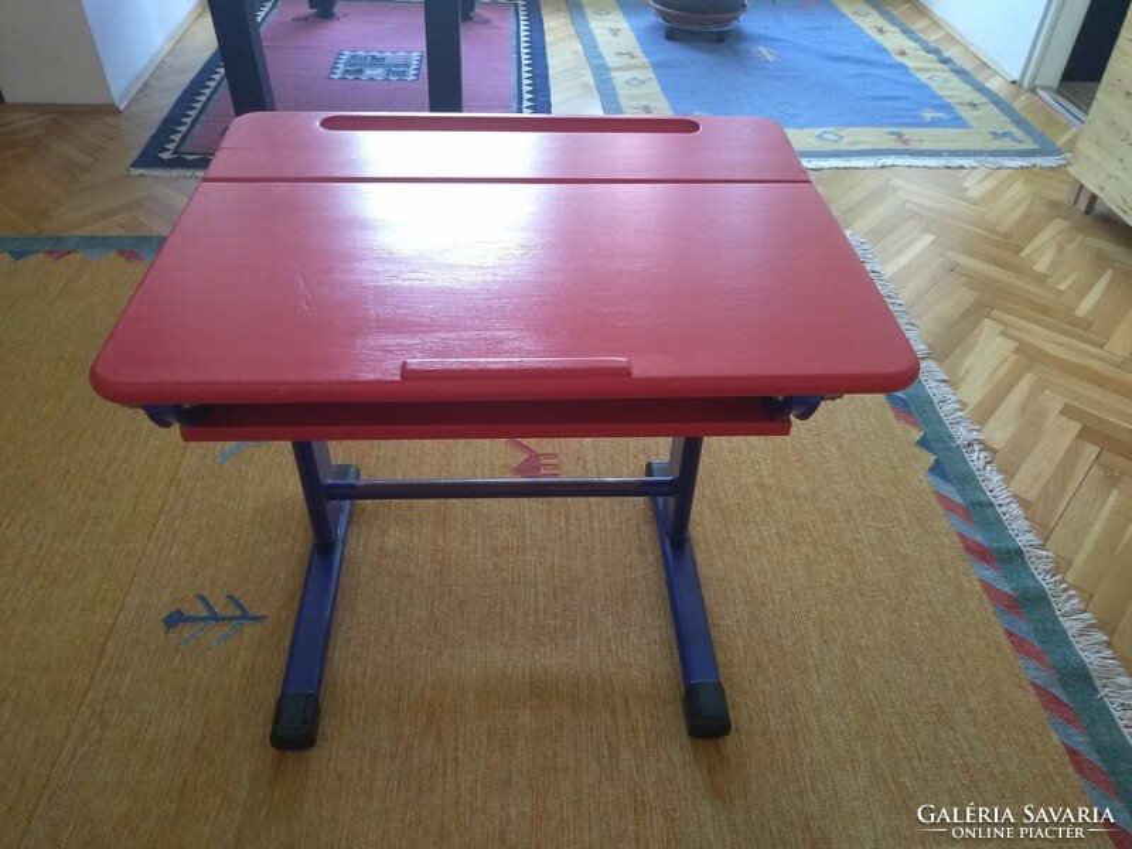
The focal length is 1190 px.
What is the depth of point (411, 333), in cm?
106.1
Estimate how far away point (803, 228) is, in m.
1.21
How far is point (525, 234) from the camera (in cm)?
118.8
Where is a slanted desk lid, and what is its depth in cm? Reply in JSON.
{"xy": [500, 296], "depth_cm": 110.6}
